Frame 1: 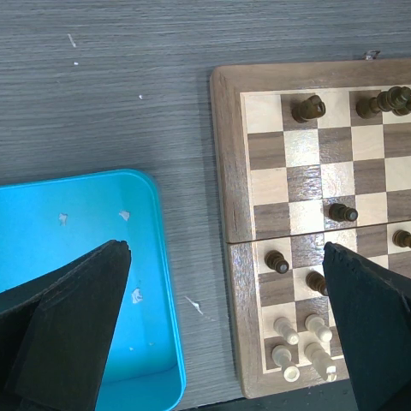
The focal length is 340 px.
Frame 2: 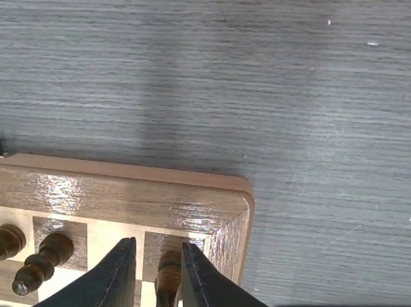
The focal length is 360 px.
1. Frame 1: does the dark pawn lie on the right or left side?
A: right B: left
A
